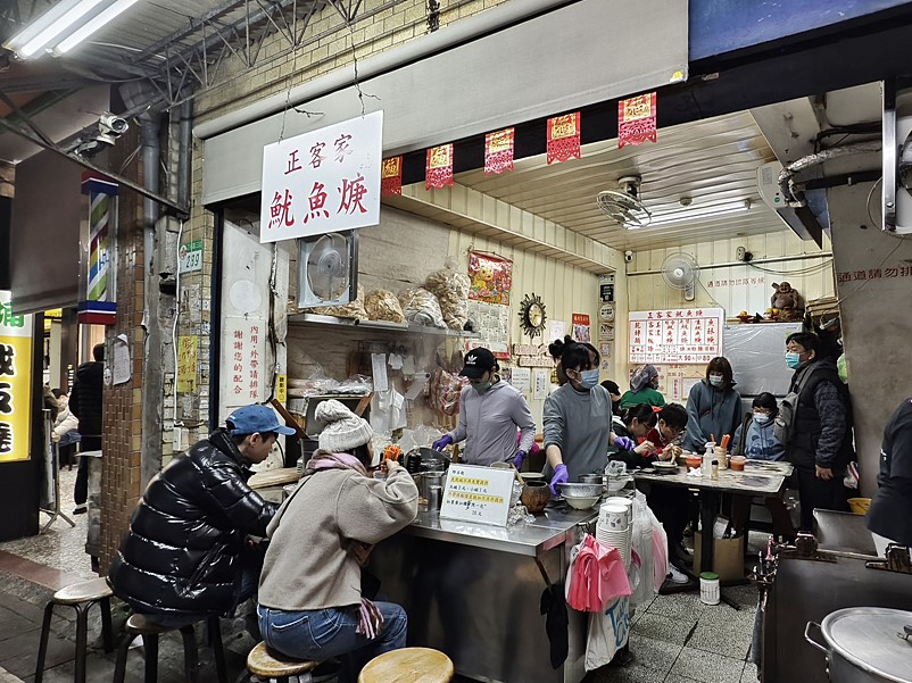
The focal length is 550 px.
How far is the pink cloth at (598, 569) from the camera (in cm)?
260.2
